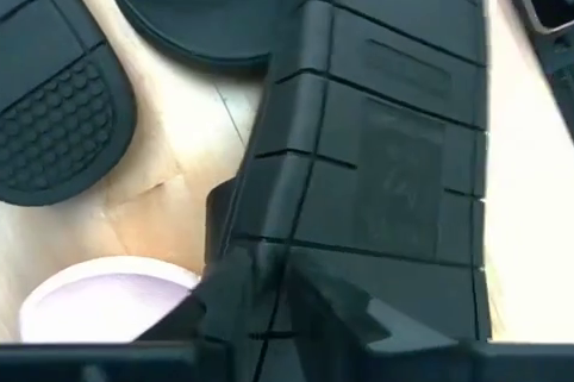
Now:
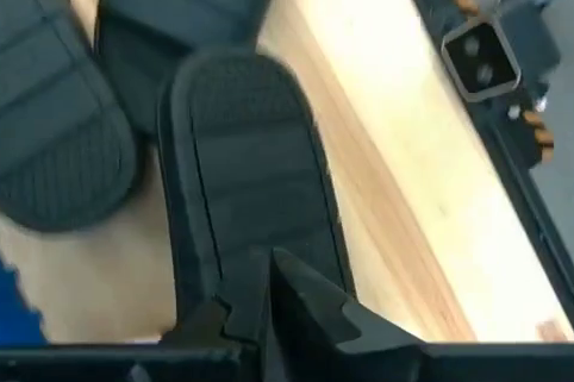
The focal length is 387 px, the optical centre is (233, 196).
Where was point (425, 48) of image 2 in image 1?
out of view
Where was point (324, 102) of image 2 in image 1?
hidden
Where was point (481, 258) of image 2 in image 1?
[539, 249]
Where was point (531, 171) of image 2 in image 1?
out of view
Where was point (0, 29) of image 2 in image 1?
out of view
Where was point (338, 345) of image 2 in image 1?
on the gripper
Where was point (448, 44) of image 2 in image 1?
out of view
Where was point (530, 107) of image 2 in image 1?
out of view
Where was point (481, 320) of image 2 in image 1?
[536, 328]
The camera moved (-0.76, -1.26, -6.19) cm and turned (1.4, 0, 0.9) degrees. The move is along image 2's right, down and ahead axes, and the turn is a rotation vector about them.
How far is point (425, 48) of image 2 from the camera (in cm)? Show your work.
Match in image 1: out of view, so can't triangulate
Depth ≈ 25.8 cm
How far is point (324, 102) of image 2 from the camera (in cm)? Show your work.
Match in image 1: hidden, so can't triangulate
Depth ≈ 25.8 cm
